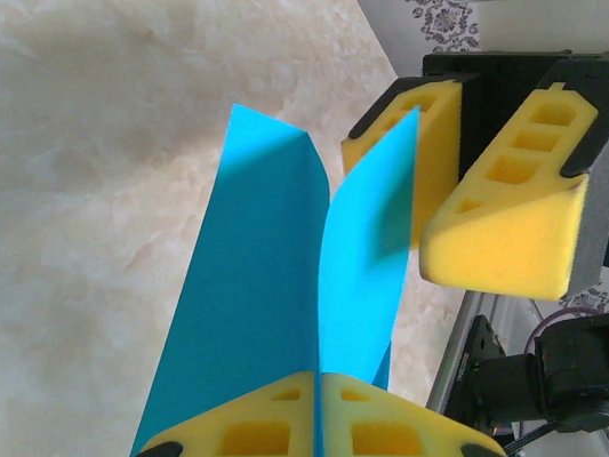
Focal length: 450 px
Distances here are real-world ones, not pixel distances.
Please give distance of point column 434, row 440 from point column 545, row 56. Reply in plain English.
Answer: I get 127 millimeters.
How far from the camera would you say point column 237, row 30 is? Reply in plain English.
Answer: That's 369 millimeters.
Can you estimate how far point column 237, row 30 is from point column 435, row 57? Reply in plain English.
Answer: roughly 250 millimeters
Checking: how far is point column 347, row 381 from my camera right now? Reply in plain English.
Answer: Close to 86 millimeters.
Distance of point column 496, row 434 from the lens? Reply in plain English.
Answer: Roughly 454 millimeters.
